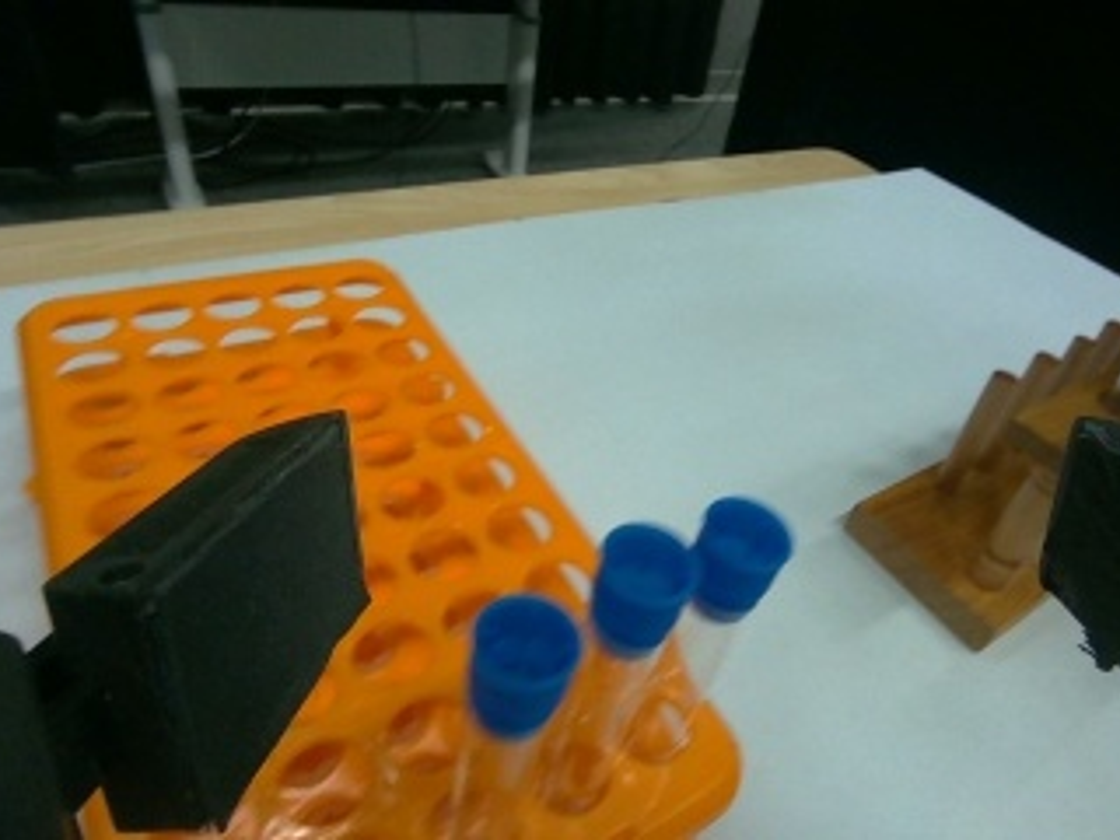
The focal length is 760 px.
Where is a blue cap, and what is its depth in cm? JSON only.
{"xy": [523, 656], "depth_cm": 10.9}
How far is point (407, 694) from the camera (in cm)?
17.3
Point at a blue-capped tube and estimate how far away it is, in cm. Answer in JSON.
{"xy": [747, 544], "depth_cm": 13.2}
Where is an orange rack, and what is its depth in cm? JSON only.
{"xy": [180, 365], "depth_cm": 24.3}
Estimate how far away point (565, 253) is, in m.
0.439
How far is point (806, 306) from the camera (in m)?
0.445
